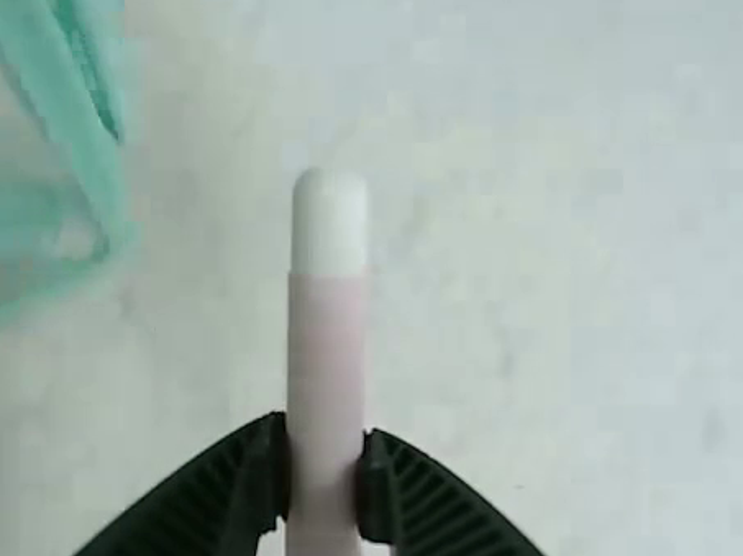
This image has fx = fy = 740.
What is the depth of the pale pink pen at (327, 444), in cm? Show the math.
Real size ≈ 1.3 cm
Edges: (289, 444), (362, 445)
Size in pixels = √((362 − 289)² + (445 − 444)²) = 73 px
Distance from the camera = focal length × real size ÷ size in pixels = 740 × 1.3 ÷ 73 = 13.2 cm
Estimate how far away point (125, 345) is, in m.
0.213
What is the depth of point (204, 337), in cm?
21.7
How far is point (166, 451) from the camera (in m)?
0.214
